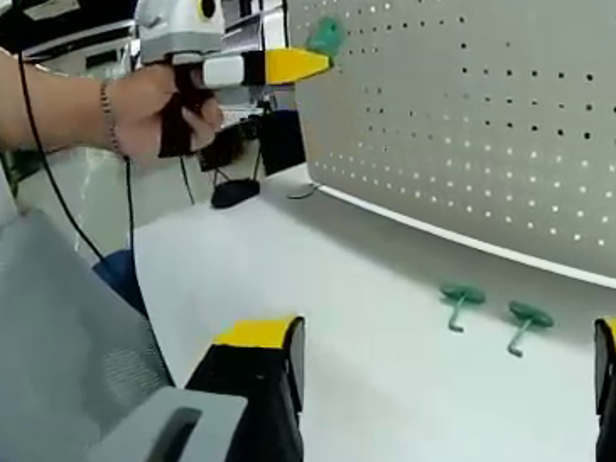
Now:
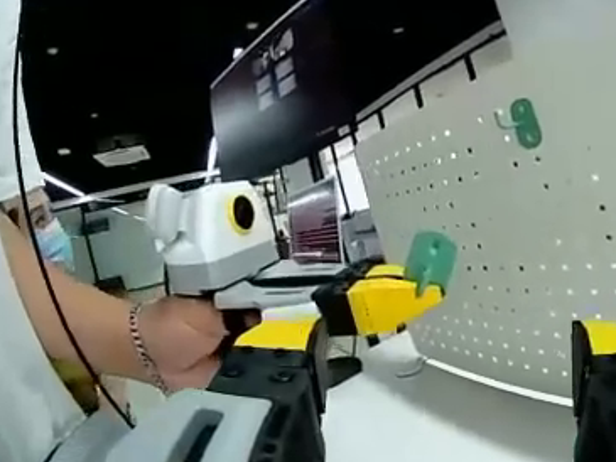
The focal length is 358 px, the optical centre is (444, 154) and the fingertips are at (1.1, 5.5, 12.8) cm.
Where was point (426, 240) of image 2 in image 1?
[326, 24]
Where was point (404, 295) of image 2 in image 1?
[306, 58]
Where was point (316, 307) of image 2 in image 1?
[242, 62]
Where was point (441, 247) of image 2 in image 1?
[336, 29]
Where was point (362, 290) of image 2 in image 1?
[275, 49]
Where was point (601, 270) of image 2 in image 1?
[495, 128]
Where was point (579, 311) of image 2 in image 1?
[473, 161]
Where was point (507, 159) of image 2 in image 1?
out of view
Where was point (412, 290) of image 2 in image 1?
[310, 56]
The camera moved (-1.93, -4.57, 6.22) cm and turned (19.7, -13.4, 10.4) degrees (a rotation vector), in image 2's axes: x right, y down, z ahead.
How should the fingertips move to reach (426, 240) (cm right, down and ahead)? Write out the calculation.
In image 1: (326, 24)
Lens distortion: too large to triangulate
Estimated depth ≈ 19.2 cm
Right of the camera = (x - centre x) × depth / focal length = (426 - 444) × 19.2 / 358 = -1.0 cm
Down from the camera = (y - centre y) × depth / focal length = (240 - 154) × 19.2 / 358 = 4.6 cm
From the fingertips = (right, down, depth) - fingertips = (-1.0, 4.6, 19.2) - (1.1, 5.5, 12.8) = (-2.1, -0.9, 6.4) cm
Would the fingertips close on that exact spot? no
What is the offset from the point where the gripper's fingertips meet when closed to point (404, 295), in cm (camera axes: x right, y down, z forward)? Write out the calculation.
In image 1: (306, 58)
Lens distortion: too large to triangulate
Estimated depth ≈ 17.6 cm
Right of the camera ≈ -2.1 cm
Down from the camera ≈ 7.4 cm
From the fingertips = (right, down, depth) - fingertips = (-2.1, 7.4, 17.6) - (1.1, 5.5, 12.8) = (-3.2, 1.9, 4.8) cm
Would the fingertips close on that exact spot? no
